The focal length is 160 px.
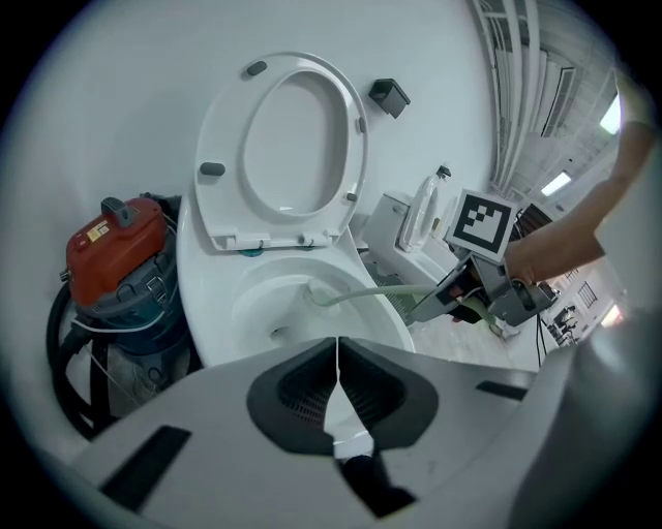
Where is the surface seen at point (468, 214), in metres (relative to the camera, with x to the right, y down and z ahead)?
(0.145, -0.053, 0.135)

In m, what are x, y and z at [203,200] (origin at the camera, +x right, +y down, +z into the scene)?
(-0.207, -0.099, 0.196)

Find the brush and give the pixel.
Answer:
(388,290)

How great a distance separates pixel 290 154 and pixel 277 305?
14.01 inches

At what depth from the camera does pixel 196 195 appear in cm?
18.7

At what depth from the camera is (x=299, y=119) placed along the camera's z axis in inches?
9.69

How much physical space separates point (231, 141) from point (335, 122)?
0.235m

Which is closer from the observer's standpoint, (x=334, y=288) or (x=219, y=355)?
(x=219, y=355)

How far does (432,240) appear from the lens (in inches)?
59.92

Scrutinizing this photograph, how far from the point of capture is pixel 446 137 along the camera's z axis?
97.5cm

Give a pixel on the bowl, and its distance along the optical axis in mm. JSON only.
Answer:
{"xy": [222, 280], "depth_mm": 232}

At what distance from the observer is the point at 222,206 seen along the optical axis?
22.4 cm

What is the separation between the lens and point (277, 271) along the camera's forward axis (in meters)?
0.356

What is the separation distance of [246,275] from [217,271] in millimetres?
53

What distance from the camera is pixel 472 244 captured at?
0.435 ft

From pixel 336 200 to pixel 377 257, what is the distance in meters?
0.556

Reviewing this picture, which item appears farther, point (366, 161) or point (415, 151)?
point (415, 151)

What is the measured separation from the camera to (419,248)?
93.0cm

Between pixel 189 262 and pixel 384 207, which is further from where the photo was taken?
pixel 384 207
